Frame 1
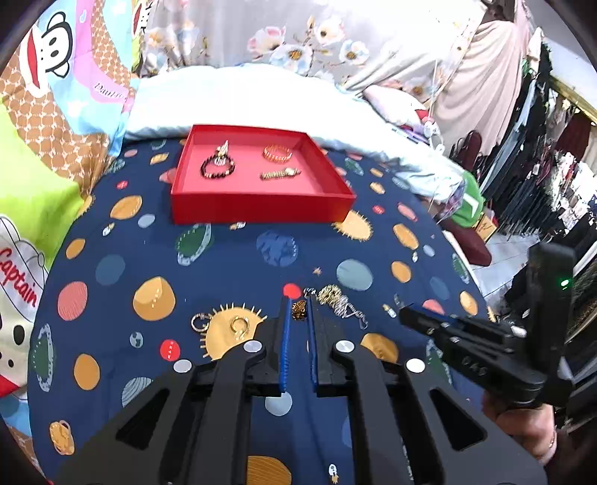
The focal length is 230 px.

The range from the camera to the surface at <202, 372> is 63mm.
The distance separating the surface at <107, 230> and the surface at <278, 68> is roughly 1176mm.
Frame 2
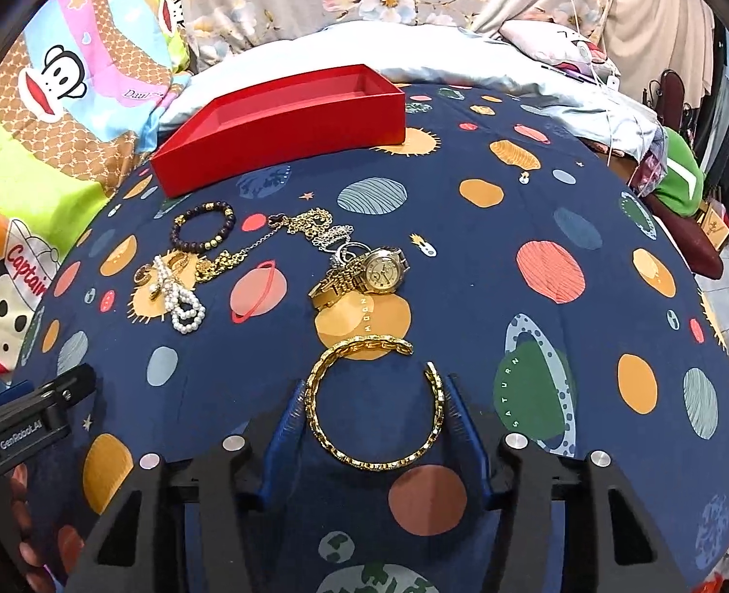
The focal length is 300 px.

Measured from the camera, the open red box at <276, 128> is 227mm away.
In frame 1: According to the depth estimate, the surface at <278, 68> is 956mm from the camera.
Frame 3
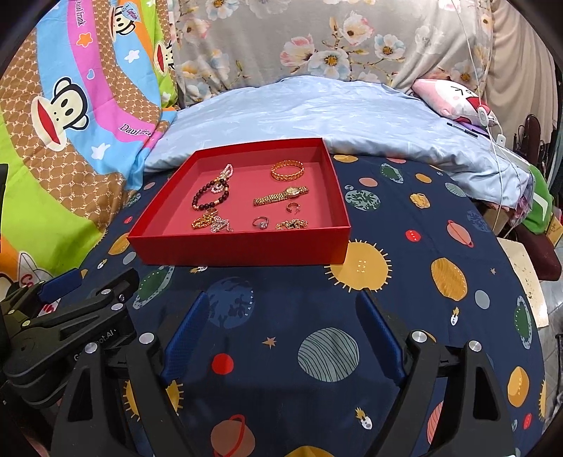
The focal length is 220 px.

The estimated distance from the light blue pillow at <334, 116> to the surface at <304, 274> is 482mm.
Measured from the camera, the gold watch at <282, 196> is 306mm away.
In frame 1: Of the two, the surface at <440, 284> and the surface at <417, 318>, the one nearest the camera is the surface at <417, 318>.
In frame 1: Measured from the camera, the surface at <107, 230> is 218mm away.
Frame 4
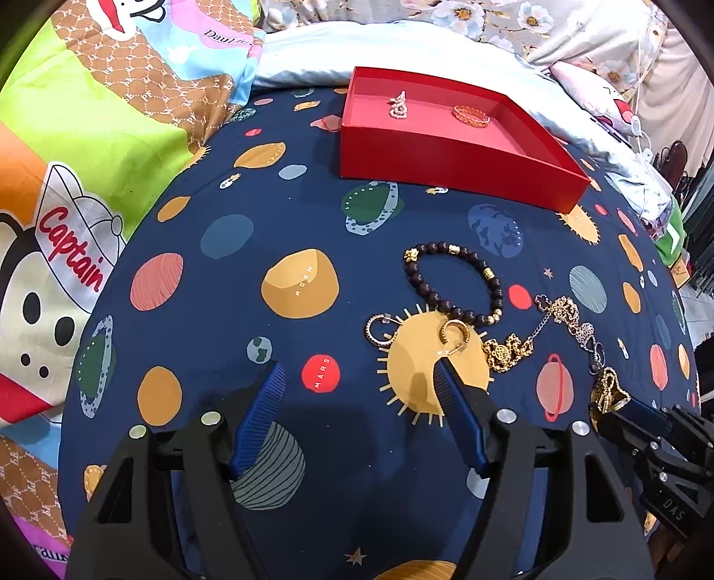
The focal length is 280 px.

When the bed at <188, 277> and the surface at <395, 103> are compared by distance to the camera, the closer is the bed at <188, 277>.
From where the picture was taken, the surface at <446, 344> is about 146mm away.
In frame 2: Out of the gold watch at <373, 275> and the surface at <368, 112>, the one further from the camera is the surface at <368, 112>.
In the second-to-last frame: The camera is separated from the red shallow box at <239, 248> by 203mm.
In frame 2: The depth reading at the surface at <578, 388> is 111mm.
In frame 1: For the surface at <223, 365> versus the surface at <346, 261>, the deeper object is the surface at <346, 261>.
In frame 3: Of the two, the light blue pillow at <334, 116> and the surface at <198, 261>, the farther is the light blue pillow at <334, 116>.
